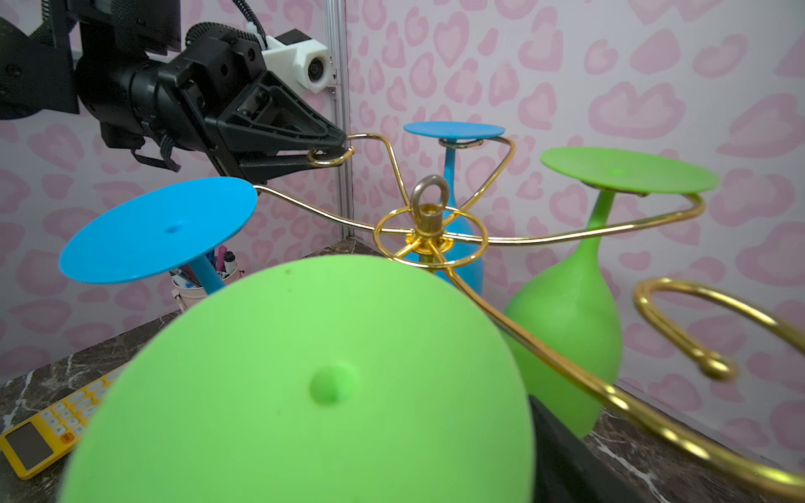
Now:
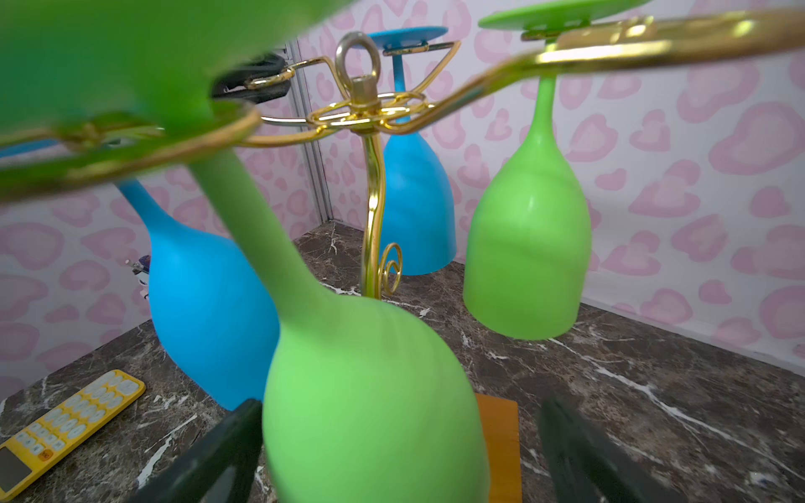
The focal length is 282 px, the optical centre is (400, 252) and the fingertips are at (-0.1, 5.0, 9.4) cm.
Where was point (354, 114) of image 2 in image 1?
[417, 240]
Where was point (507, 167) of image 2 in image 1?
[546, 281]
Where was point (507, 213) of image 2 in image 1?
[545, 323]
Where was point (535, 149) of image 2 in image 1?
[577, 280]
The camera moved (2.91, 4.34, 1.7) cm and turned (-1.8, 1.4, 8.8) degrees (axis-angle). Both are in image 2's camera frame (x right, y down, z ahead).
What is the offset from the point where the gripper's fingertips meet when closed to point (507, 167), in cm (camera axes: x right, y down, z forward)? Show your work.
In image 1: (546, 281)
Lens distortion: small, but non-square pixels can throw off triangulation
Depth by eye: about 19.0 cm
Right of the camera: about 7.3 cm
Down from the camera: about -5.4 cm
From the fingertips = (right, down, depth) - fingertips = (7.3, -5.4, 19.0) - (-0.1, 5.0, 9.4) = (7.4, -10.4, 9.6) cm
Between the fingers? no
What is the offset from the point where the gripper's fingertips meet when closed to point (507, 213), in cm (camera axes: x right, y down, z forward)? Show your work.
In image 1: (545, 323)
Lens distortion: small, but non-square pixels can throw off triangulation
Depth by eye: about 18.1 cm
Right of the camera = (x - centre x) * depth / focal length = (507 - 400) * 18.1 / 282 = 6.9 cm
Down from the camera = (y - centre y) * depth / focal length = (213 - 252) * 18.1 / 282 = -2.5 cm
From the fingertips = (right, down, depth) - fingertips = (6.9, -2.5, 18.1) - (-0.1, 5.0, 9.4) = (7.0, -7.5, 8.7) cm
Between the fingers? no
